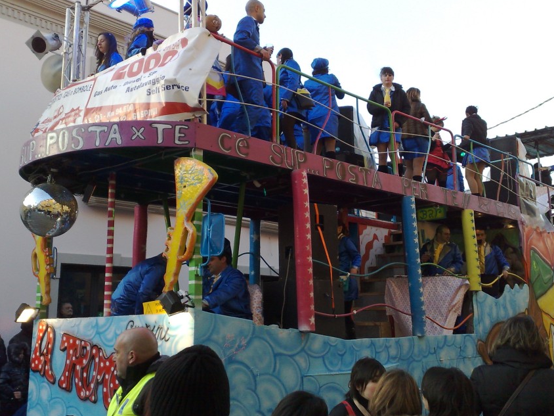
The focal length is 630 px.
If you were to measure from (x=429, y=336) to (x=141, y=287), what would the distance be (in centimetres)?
351

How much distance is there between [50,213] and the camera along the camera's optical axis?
6.21 metres

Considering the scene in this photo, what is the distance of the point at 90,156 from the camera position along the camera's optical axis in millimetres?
6129

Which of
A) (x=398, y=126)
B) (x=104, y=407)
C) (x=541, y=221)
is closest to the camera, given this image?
(x=104, y=407)

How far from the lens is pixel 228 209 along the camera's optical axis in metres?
8.73

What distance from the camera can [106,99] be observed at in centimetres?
607

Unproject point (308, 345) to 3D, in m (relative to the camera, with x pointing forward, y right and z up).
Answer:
(6.05, 0.30, -1.30)

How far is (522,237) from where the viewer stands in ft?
32.7

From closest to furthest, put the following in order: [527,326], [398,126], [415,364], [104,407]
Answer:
[527,326]
[104,407]
[415,364]
[398,126]

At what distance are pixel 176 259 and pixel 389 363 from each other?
2874 millimetres

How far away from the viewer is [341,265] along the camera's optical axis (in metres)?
8.62

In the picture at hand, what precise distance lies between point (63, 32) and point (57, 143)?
774 cm

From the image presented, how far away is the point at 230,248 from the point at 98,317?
1529mm

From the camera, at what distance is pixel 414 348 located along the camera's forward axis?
7.34 meters

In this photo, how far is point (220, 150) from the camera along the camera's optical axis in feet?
18.4

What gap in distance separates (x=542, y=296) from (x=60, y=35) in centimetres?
1028

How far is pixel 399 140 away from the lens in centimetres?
885

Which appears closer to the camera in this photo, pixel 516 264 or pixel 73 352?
pixel 73 352

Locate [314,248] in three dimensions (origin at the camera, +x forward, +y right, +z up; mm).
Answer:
(7815, 457, -492)

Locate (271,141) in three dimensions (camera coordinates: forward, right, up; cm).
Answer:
(631, -6, 66)

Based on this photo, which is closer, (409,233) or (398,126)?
(409,233)

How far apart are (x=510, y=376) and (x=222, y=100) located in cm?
343

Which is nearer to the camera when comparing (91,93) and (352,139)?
(91,93)
